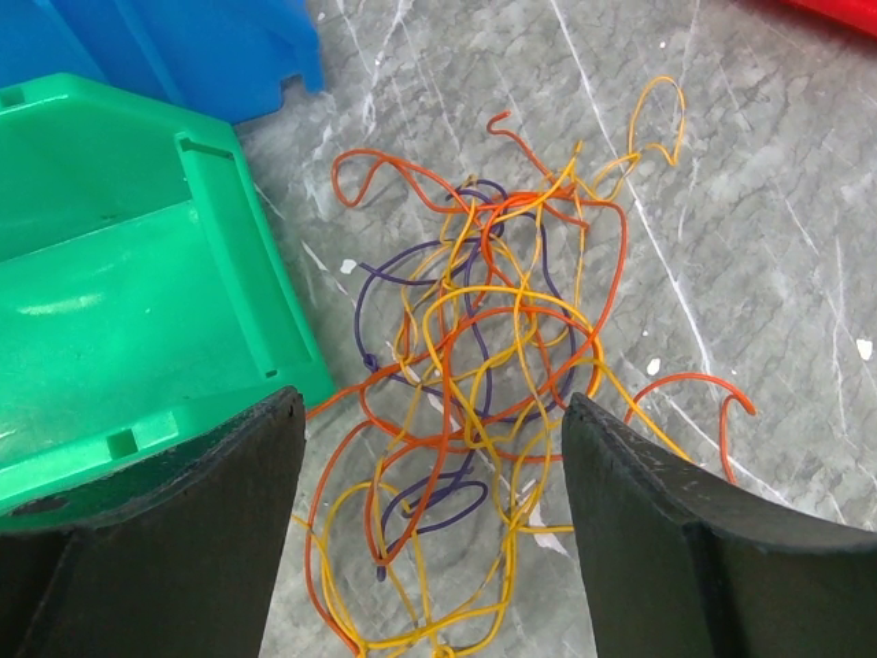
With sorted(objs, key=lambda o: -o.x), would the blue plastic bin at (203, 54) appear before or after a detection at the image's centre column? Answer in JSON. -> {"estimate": "after"}
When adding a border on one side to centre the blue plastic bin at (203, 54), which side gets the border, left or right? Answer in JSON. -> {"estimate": "left"}
